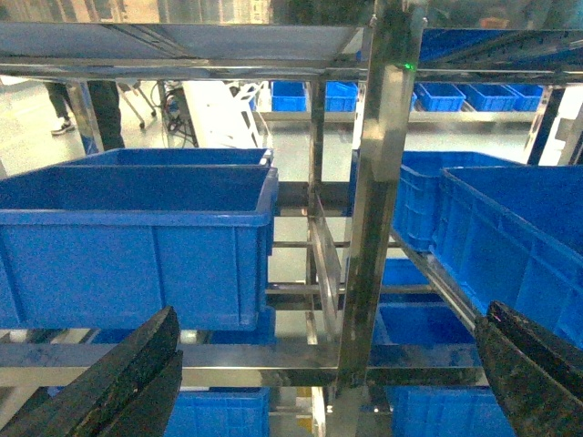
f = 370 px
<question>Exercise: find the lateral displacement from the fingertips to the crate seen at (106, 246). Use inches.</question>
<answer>left: 9.7</answer>
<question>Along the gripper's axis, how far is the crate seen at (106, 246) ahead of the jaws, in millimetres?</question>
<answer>305</answer>
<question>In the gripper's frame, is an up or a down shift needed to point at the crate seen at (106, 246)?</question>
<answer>down</answer>
